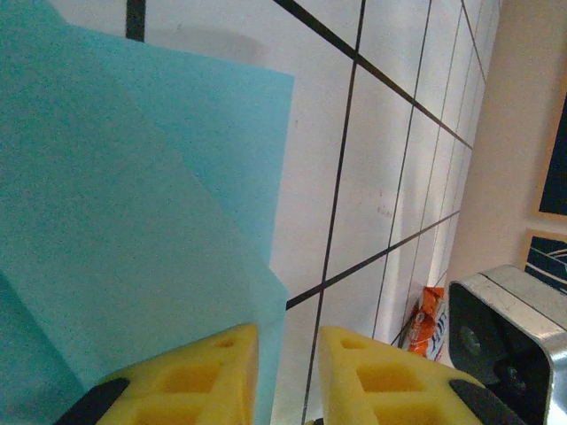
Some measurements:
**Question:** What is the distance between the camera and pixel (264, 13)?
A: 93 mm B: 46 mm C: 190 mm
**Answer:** A

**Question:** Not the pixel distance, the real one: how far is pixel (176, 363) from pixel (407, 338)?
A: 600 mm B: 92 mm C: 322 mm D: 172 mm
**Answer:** C

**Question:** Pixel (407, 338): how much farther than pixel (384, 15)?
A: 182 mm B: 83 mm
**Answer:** A

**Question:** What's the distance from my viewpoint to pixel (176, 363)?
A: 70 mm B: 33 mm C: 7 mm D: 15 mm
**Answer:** A

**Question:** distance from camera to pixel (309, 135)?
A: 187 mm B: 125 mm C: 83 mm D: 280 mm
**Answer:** B

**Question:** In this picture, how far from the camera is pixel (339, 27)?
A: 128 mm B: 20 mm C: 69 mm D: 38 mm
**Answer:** A

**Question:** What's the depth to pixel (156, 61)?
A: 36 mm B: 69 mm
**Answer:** B

